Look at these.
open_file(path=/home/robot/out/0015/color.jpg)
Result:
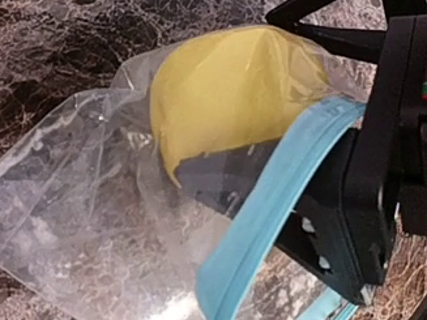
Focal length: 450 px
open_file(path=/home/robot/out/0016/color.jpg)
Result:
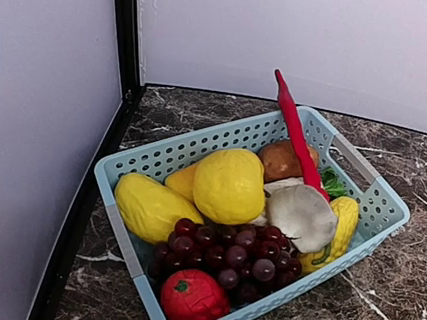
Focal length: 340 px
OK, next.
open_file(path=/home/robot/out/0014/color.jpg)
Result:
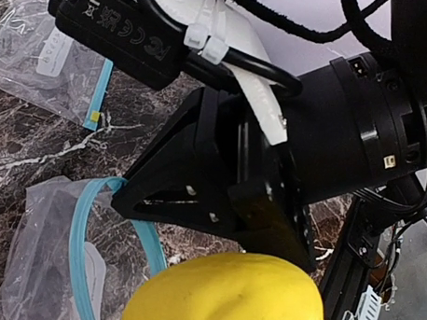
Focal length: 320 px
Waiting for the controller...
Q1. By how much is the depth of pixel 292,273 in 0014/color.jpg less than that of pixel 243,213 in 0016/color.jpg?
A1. 23.1 cm

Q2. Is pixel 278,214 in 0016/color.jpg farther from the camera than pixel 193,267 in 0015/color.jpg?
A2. yes

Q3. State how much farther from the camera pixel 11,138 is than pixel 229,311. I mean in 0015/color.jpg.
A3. 9.2 cm

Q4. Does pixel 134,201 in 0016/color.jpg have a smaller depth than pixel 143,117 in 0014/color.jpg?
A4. yes

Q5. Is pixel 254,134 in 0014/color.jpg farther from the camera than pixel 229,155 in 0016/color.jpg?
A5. no

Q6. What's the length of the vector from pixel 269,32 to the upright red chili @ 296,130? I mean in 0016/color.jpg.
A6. 22.7 cm

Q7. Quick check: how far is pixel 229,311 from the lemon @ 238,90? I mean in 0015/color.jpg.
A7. 8.8 cm

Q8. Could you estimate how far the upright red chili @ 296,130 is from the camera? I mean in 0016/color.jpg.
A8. 40.3 cm

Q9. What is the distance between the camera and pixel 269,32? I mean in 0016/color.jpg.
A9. 54.4 cm

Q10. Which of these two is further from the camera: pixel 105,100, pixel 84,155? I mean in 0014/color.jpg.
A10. pixel 105,100

